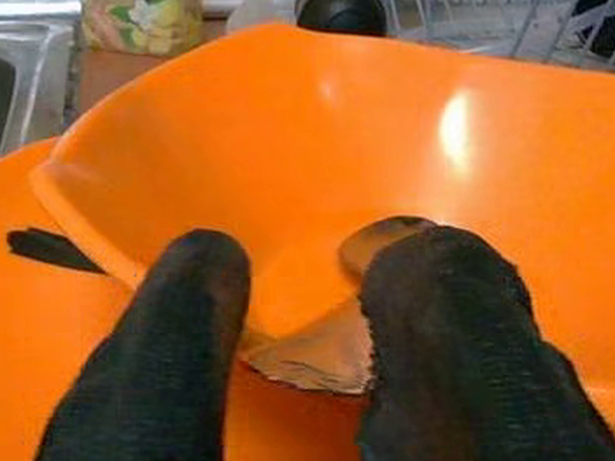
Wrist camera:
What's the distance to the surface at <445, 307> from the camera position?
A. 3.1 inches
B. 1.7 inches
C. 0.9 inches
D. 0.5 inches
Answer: A
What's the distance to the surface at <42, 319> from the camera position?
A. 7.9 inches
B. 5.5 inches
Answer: A
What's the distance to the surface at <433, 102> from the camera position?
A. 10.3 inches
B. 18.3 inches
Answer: A
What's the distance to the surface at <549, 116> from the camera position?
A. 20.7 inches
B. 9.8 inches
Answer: B
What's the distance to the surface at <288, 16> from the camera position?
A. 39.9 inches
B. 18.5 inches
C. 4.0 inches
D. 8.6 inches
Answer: B
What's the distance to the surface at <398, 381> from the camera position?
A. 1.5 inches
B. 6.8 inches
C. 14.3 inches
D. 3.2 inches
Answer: D
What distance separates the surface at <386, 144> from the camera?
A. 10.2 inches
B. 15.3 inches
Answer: A
